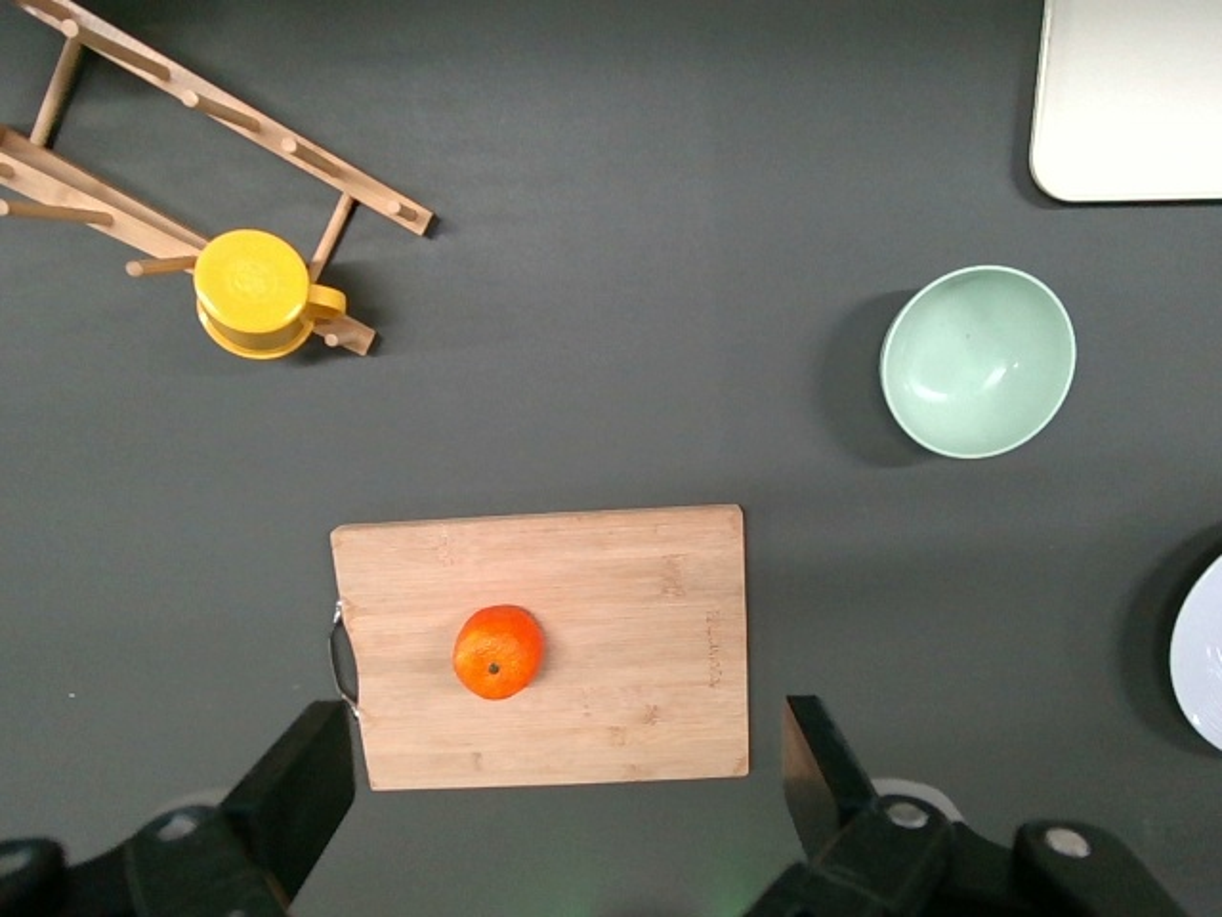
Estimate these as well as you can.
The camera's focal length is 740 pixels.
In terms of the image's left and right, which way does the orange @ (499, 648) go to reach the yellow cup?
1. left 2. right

1

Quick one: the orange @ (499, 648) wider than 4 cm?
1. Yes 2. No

1

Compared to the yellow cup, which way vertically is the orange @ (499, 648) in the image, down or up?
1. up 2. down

2

